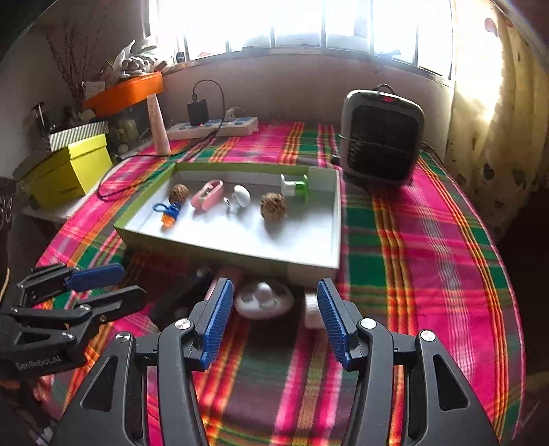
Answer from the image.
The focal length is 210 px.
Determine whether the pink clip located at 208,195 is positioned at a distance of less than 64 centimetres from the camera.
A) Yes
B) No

A)

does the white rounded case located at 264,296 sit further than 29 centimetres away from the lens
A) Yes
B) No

B)

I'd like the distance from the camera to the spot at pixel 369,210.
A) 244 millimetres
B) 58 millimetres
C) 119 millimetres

A)

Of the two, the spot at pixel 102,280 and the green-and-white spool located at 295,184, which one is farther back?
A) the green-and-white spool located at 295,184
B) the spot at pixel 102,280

A)

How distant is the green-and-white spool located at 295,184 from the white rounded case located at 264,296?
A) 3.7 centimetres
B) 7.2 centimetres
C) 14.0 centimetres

C)

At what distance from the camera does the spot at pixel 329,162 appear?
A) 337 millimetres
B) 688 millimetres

A)

